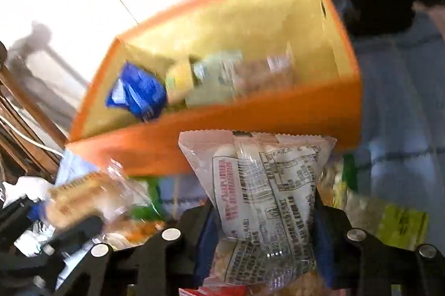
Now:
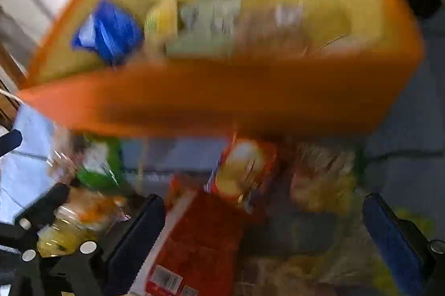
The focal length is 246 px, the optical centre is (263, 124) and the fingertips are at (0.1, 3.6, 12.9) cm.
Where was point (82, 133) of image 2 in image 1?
[124, 176]
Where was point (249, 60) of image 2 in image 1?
[248, 101]
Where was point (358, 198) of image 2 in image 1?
[351, 201]
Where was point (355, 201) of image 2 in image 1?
[348, 204]
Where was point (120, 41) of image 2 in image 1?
[146, 97]
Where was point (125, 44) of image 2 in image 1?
[151, 100]
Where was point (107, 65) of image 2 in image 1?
[138, 118]
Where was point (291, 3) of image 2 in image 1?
[281, 47]
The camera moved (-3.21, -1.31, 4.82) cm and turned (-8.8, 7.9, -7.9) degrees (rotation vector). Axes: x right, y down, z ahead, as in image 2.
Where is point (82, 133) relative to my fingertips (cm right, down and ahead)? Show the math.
Same point in image 1: (124, 176)
Lens distortion: too large to triangulate
Depth by eye ≈ 22.9 cm
Right of the camera ≈ -21.1 cm
Down from the camera ≈ 1.1 cm
From the fingertips = (right, down, depth) - fingertips = (-21.1, 1.1, 22.9) - (0.1, 3.6, 12.9) = (-21.2, -2.5, 10.0) cm
Between the fingers? no
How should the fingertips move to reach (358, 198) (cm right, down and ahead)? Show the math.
Same point in image 1: (351, 201)
Lens distortion: large, but it has little effect on this depth
Without the rotation = (351, 201) rotated by (8.8, -7.9, 7.9) degrees = (304, 167)
Parallax in x = 304 - 358 = -54 px
Pixels from centre = 304 - 263 = 41 px
Depth = (focal length * move right - pixels from centre * move ahead) / parallax = (246 * (-3.21) - 41 * 4.82) / (-54) = (-789.66 - 197.62) / (-54) = -987.28 / (-54) = 18.3 cm
Right of the camera ≈ 7.7 cm
Down from the camera ≈ 6.1 cm
From the fingertips = (right, down, depth) - fingertips = (7.7, 6.1, 18.3) - (0.1, 3.6, 12.9) = (7.6, 2.5, 5.4) cm
Between the fingers? no
